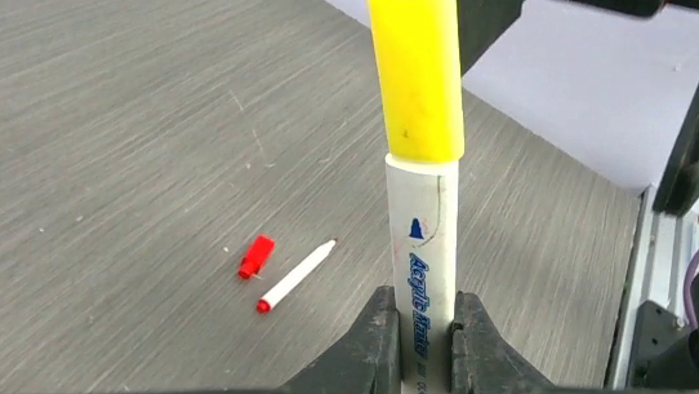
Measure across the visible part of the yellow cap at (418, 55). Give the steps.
Physical span ≈ 1.2 cm
Endpoints: (375, 58), (459, 53)
Apparent span = √((459 − 375)² + (58 − 53)²) = 84 px
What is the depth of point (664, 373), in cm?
41.9
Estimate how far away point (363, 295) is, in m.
0.402
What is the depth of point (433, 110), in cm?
8.5
